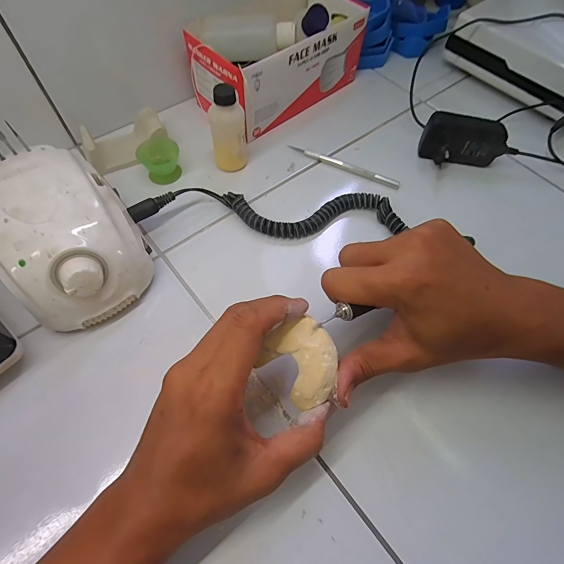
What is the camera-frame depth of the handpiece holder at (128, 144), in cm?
37.9
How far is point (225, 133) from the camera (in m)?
0.34
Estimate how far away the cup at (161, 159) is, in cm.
37.3
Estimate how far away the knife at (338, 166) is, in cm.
39.1
